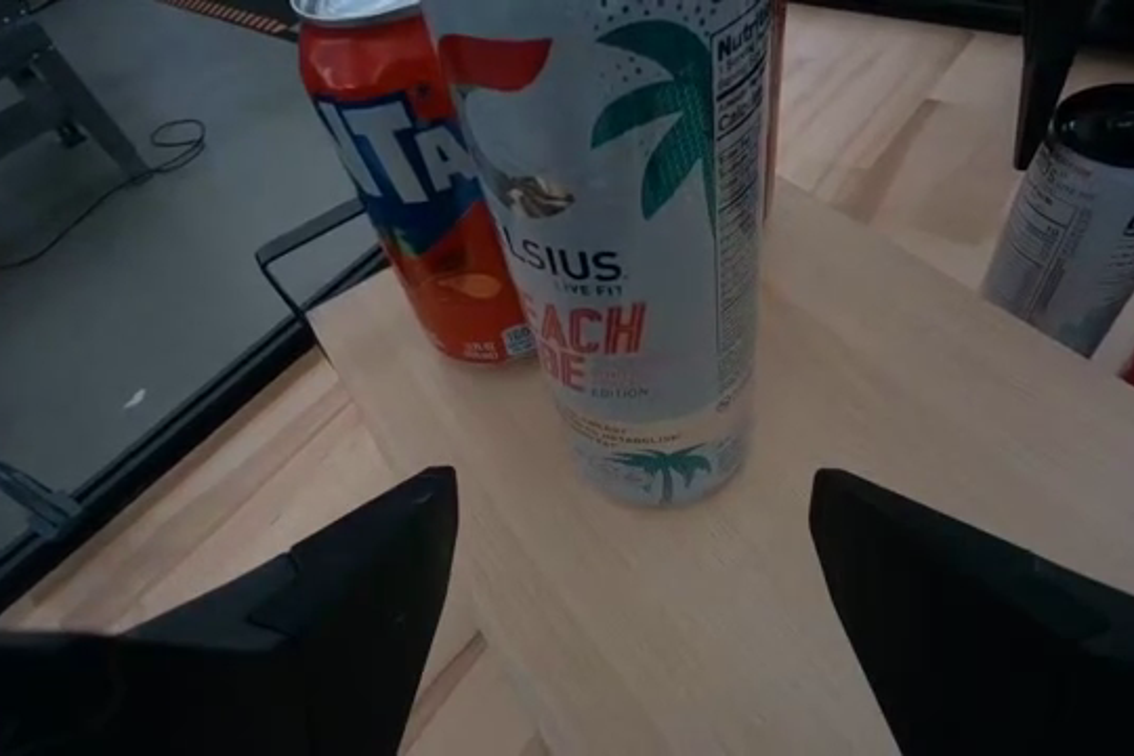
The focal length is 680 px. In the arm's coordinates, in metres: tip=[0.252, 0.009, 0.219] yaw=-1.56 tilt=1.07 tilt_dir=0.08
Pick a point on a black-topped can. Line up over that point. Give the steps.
Black-topped can: pixel (1122, 166)
Where the gripper would land: (655, 673)
Error right in the image ≈ 0.185 m
Error up in the image ≈ 0.167 m
Image right, in the arm's axes = (cos(yaw), sin(yaw)) = (cos(-1.56), sin(-1.56)) = (0.011, -1.000)
Image up, in the arm's axes = (-sin(yaw), cos(yaw)) = (1.000, 0.011)
Move = error right · image right + error up · image up = 0.185 · (0.011, -1.000) + 0.167 · (1.000, 0.011) = (0.169, -0.183) m
Goal = tip + move = (0.252, 0.009) + (0.169, -0.183) = (0.421, -0.174) m
Distance to move = √(0.169² + (-0.183)²) = 0.249 m
Lined up to begin with (within 0.02 m)? 0.249 ≥ 0.02, so no
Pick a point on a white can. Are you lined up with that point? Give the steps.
White can: pixel (607, 91)
Where the gripper would land: (655, 673)
Error right in the image ≈ 0.000 m
Error up in the image ≈ 0.038 m
Image right, in the arm's axes = (cos(yaw), sin(yaw)) = (cos(-1.56), sin(-1.56)) = (0.011, -1.000)
Image up, in the arm's axes = (-sin(yaw), cos(yaw)) = (1.000, 0.011)
Move = error right · image right + error up · image up = 0.000 · (0.011, -1.000) + 0.038 · (1.000, 0.011) = (0.038, 0.000) m
Goal = tip + move = (0.252, 0.009) + (0.038, 0.000) = (0.290, 0.009) m
Distance to move = √(0.038² + 0.000²) = 0.038 m
Lined up (within 0.02 m)? 0.038 ≥ 0.02, so no
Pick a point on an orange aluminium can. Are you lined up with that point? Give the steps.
Orange aluminium can: pixel (374, 85)
Where the gripper would land: (655, 673)
Error right in the image ≈ -0.055 m
Error up in the image ≈ 0.101 m
Image right, in the arm's axes = (cos(yaw), sin(yaw)) = (cos(-1.56), sin(-1.56)) = (0.011, -1.000)
Image up, in the arm's axes = (-sin(yaw), cos(yaw)) = (1.000, 0.011)
Move = error right · image right + error up · image up = -0.055 · (0.011, -1.000) + 0.101 · (1.000, 0.011) = (0.100, 0.056) m
Goal = tip + move = (0.252, 0.009) + (0.100, 0.056) = (0.352, 0.065) m
Distance to move = √(0.100² + 0.056²) = 0.115 m
Lined up (within 0.02 m)? 0.115 ≥ 0.02, so no
